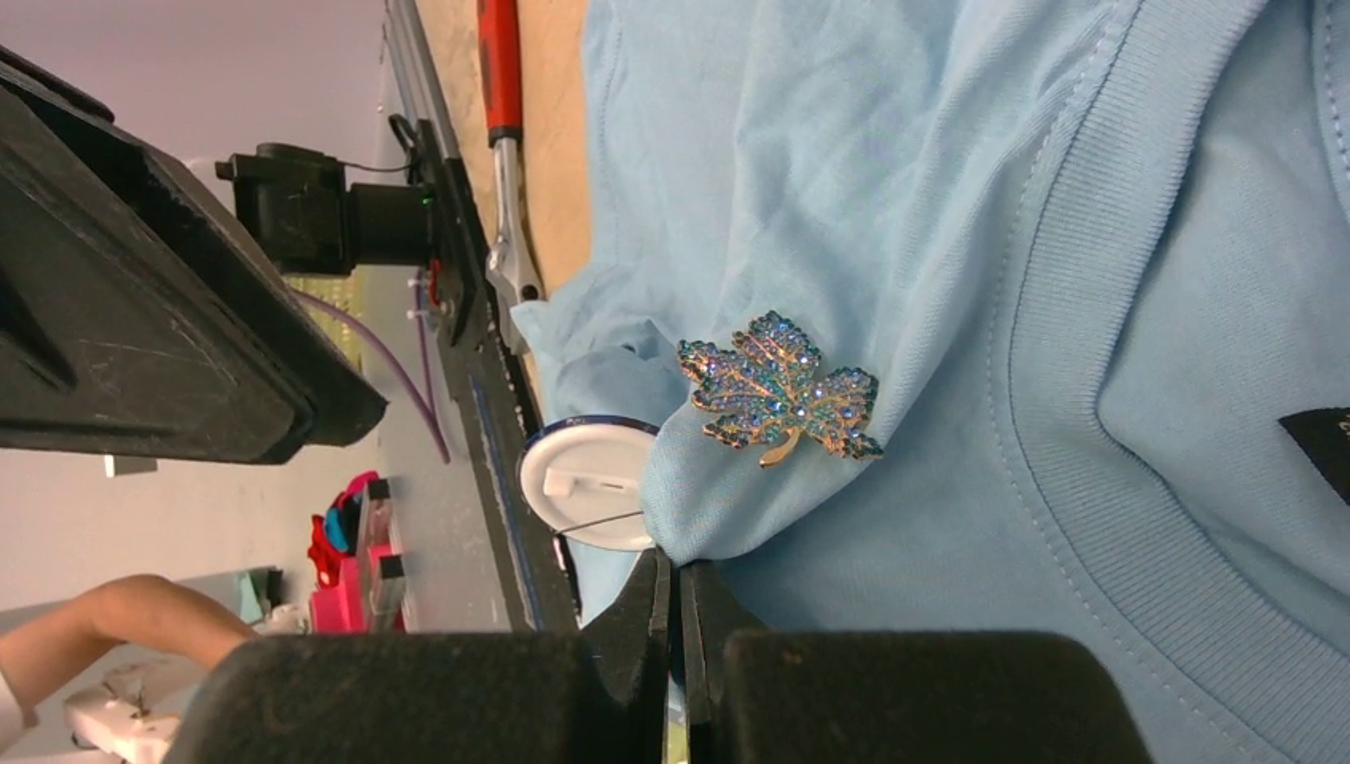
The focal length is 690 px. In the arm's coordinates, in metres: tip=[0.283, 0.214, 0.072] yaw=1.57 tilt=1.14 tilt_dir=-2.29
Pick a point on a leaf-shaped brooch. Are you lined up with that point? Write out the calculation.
Leaf-shaped brooch: at (761, 389)
Going straight down, the gripper lands at: (756, 544)
Offset right in the picture ≈ 0.015 m
Offset up in the picture ≈ 0.037 m
Picture right, in the arm's axes = (cos(yaw), sin(yaw)) = (cos(1.57), sin(1.57)) = (0.001, 1.000)
Picture up, in the arm's axes = (-sin(yaw), cos(yaw)) = (-1.000, 0.001)
Move = offset right * picture right + offset up * picture up = 0.015 * (0.001, 1.000) + 0.037 * (-1.000, 0.001) = (-0.037, 0.015) m
New position = tip + move = (0.283, 0.214) + (-0.037, 0.015) = (0.246, 0.229) m
Distance to move = sqrt((-0.037)^2 + 0.015^2) = 0.040 m
Lined up (within 0.02 m)? 0.040 >= 0.02, so no
